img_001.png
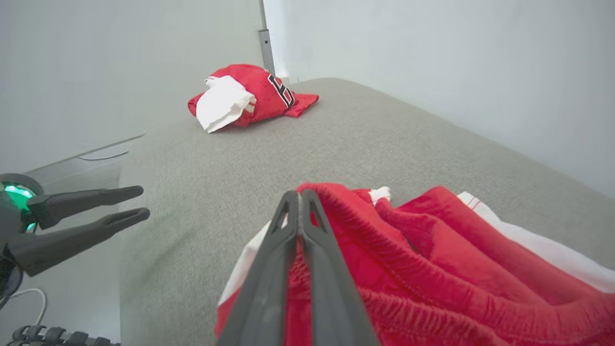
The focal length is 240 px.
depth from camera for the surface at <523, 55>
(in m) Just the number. 0.386
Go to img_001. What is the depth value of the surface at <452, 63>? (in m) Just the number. 0.491
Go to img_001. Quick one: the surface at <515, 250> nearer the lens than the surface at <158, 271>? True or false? True
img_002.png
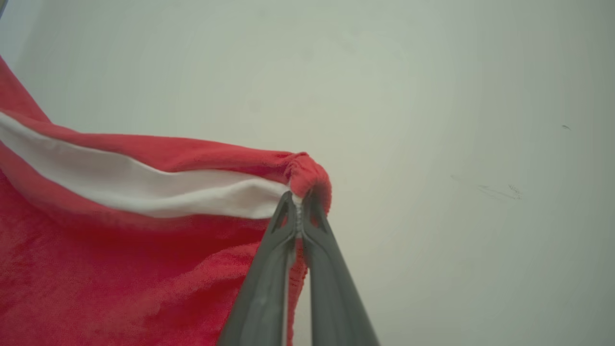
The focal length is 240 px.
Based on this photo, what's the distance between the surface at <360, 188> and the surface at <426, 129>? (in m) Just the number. 0.158
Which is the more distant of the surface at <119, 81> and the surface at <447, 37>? surface at <119, 81>
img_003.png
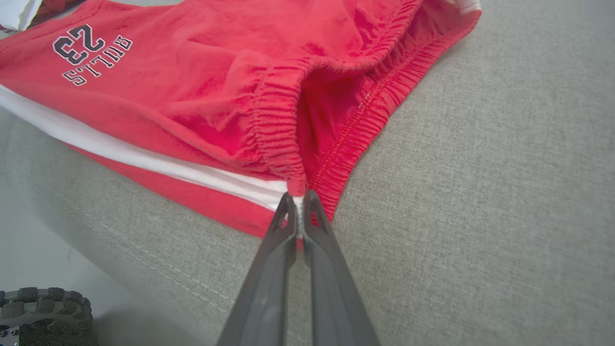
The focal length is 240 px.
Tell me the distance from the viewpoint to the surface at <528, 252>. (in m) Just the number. 0.095
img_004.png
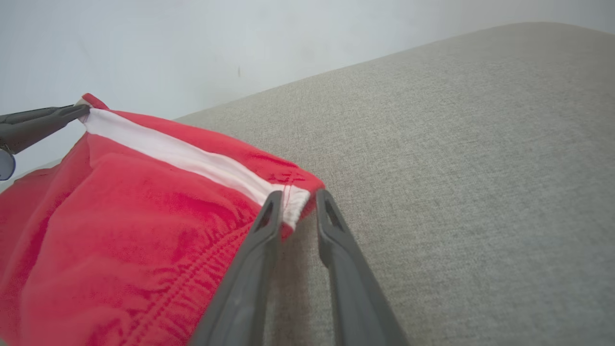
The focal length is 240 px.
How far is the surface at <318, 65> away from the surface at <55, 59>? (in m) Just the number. 0.542
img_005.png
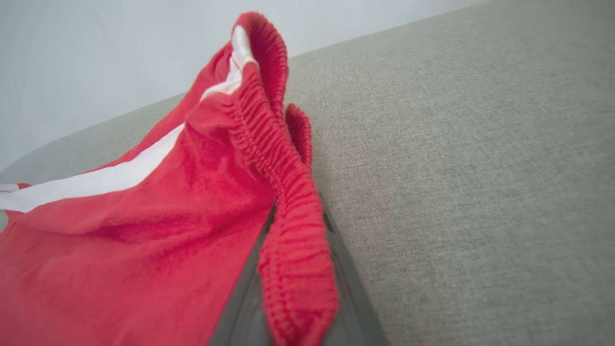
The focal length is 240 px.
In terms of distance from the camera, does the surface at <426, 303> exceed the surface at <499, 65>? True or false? False
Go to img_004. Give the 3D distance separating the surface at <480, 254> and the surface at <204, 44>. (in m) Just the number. 0.541
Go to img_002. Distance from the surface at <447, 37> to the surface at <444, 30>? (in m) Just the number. 0.016
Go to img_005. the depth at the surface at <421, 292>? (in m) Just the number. 0.097
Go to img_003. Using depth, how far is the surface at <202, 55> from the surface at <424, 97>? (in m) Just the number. 0.151
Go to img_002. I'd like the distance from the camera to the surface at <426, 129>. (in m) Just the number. 0.425
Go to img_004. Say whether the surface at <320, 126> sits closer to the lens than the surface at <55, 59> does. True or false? True
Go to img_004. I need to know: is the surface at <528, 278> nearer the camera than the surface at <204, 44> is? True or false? True
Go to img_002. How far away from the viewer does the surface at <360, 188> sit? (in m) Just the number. 0.457
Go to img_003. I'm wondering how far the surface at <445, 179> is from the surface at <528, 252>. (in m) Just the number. 0.044
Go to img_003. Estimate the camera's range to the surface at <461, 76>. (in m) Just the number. 0.146
